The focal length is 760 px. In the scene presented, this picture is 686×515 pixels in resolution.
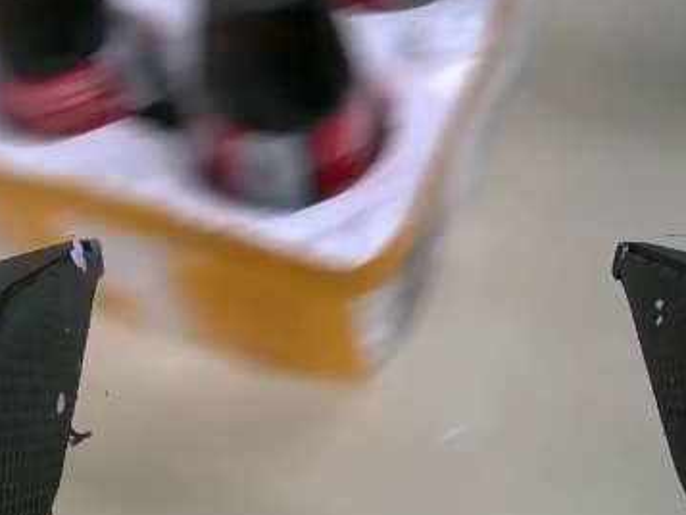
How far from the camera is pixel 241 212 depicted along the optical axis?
0.678 ft

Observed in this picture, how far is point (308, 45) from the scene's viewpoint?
0.19m

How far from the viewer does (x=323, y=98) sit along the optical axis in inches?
7.96

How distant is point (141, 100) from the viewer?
23.5cm

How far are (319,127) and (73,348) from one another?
0.416ft

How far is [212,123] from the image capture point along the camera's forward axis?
0.20m

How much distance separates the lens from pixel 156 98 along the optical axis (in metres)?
0.24

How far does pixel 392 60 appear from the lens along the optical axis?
238mm

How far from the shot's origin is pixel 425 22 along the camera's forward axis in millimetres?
246

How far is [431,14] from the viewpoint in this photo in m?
0.25

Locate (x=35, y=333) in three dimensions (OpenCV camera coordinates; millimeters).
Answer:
(-32, 8, 77)

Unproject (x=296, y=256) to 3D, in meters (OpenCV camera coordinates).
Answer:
(-0.013, 0.000, 0.204)

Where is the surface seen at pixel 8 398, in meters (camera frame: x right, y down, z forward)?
(-0.032, 0.013, 0.070)
